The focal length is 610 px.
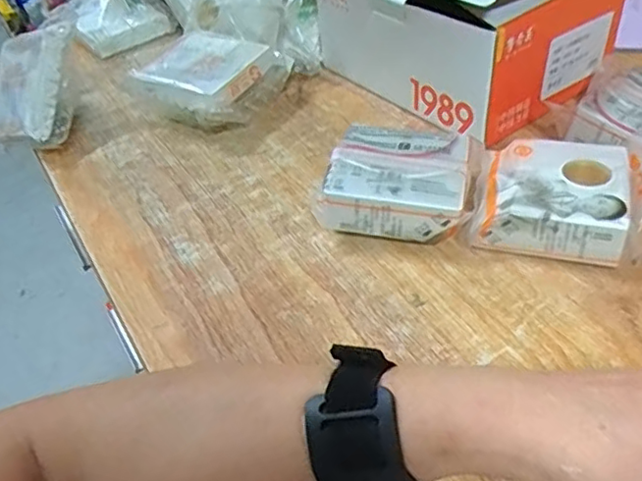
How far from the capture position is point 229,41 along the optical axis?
53.7 cm

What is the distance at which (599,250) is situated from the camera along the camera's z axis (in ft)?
1.175

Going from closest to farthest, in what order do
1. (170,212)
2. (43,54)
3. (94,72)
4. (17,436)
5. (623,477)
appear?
1. (623,477)
2. (17,436)
3. (170,212)
4. (43,54)
5. (94,72)

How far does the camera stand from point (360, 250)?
0.397 meters

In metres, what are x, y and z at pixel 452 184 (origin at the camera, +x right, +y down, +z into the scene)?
(0.083, -0.036, 0.382)

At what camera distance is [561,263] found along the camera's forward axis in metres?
0.373

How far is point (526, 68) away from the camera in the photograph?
0.447 meters

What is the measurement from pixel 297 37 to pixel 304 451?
42.4 centimetres

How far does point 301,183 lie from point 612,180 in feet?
0.693

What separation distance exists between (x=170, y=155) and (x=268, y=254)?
156 millimetres

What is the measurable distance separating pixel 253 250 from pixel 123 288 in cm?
8.8

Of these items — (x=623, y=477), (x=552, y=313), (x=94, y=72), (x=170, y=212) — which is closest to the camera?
(x=623, y=477)

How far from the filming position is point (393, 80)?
1.752 feet

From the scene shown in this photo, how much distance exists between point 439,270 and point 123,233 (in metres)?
0.219

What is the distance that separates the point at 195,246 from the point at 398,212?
0.460 ft

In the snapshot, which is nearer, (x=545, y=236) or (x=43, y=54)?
(x=545, y=236)

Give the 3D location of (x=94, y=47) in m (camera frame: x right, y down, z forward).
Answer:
(-0.230, -0.196, 0.615)

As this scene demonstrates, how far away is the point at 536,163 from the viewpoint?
390 mm

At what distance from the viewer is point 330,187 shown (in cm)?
38.2

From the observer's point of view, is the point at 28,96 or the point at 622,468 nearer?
the point at 622,468

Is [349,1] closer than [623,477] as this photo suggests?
No

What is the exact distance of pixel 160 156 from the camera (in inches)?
19.68

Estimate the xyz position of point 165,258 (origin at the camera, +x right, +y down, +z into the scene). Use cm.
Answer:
(-10.4, 1.2, 40.6)
